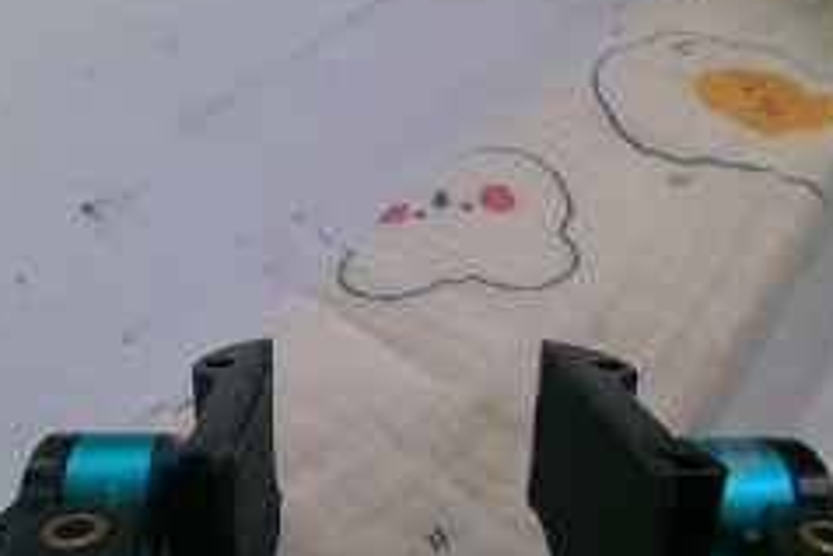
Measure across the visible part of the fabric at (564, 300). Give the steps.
True span ≈ 7.3 cm
Opposite edges: (401, 203), (711, 387)
Span in pixels = √((711 − 401)² + (387 − 203)²) = 360 px
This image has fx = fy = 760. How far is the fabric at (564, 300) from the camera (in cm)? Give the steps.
Depth = focal length × true span ÷ span in pixels = 760 × 7.3 ÷ 360 = 15.4 cm
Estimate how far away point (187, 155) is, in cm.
20.8
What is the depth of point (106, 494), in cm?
7.8
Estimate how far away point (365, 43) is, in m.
0.245
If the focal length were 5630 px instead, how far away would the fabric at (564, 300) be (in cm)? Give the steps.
Depth = focal length × true span ÷ span in pixels = 5630 × 7.3 ÷ 360 = 114.2 cm
